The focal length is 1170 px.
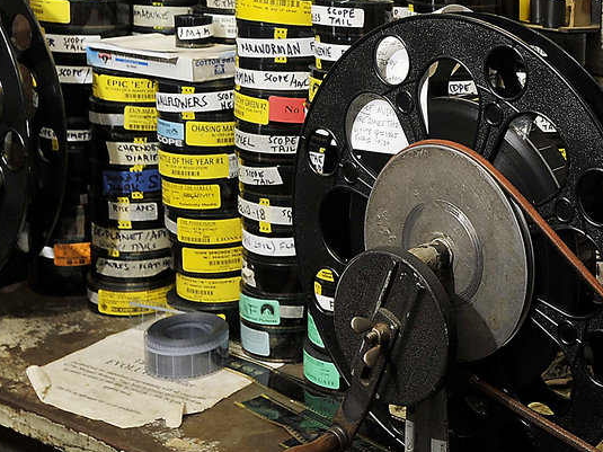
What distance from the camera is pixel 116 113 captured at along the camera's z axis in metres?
1.99

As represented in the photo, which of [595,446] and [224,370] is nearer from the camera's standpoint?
[595,446]

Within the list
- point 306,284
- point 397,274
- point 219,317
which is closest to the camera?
point 397,274

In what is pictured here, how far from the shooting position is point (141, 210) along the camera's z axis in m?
2.03

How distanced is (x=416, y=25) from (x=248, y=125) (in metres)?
0.51

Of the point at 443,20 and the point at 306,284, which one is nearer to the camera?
the point at 443,20

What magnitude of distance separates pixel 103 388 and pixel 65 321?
12.0 inches

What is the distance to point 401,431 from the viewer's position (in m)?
1.48

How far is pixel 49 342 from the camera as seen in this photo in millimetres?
1955

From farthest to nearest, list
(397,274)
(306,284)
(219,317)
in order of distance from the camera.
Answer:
(219,317) > (306,284) > (397,274)

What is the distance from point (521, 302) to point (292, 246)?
1.98 ft

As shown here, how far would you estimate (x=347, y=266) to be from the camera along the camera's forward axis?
1.27 metres

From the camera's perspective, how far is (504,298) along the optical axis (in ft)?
4.18

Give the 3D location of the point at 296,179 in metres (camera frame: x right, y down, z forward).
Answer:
(-0.01, -0.06, 1.55)

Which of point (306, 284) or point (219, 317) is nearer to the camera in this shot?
point (306, 284)

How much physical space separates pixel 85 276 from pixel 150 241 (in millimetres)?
192

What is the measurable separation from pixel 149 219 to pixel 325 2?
0.58 metres

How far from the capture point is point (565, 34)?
2024 mm

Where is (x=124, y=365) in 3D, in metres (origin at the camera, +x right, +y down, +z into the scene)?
(-0.28, 0.22, 1.85)

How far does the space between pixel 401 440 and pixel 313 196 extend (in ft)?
1.08

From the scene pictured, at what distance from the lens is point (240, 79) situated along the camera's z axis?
1794 millimetres

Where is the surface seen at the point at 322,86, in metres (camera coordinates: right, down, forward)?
(0.03, -0.18, 1.48)

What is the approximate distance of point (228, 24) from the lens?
2005mm
